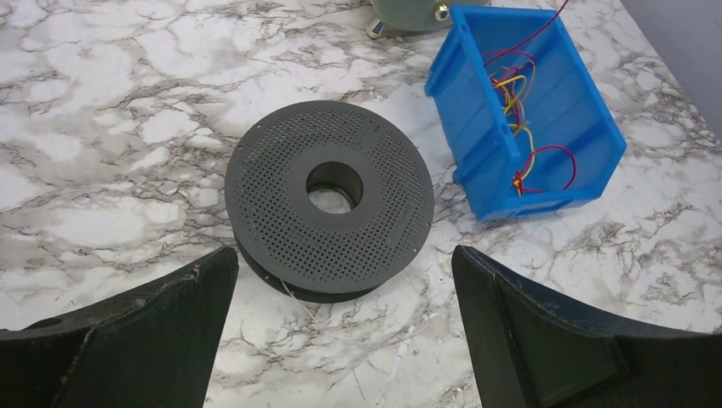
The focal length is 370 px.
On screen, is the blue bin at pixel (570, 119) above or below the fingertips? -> Above
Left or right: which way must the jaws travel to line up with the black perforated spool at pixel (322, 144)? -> Left
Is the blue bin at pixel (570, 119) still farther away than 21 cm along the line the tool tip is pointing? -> Yep
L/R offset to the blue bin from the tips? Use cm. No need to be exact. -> Right: 26 cm
